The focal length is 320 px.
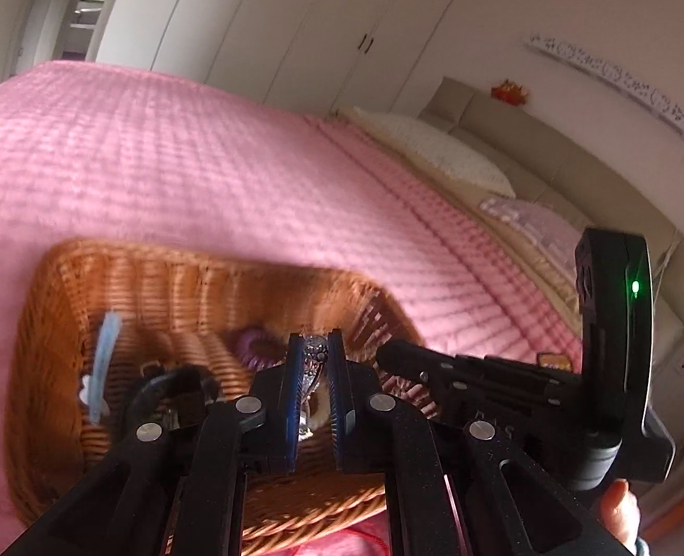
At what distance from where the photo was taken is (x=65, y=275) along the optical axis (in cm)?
14.5

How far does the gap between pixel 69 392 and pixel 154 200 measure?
0.265 metres

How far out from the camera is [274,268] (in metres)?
0.252

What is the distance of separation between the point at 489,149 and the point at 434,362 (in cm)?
162.3

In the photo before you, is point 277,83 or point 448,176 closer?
point 448,176

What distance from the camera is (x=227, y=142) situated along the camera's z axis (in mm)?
587

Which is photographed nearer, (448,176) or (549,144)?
(448,176)

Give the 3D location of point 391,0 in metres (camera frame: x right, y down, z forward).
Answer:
(0.392, -1.893, 1.581)

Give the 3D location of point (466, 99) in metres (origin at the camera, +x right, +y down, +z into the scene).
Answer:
(0.737, -1.003, 1.540)

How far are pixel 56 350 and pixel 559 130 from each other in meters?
1.960

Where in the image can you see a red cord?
(370, 549)

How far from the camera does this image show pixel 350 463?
0.237 ft

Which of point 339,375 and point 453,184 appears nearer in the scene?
point 339,375

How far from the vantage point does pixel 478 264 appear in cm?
73.9

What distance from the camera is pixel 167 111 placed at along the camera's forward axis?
1.894 feet

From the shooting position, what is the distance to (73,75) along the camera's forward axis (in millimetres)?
515

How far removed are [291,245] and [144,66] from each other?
1.747m

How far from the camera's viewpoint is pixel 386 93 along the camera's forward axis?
84.19 inches
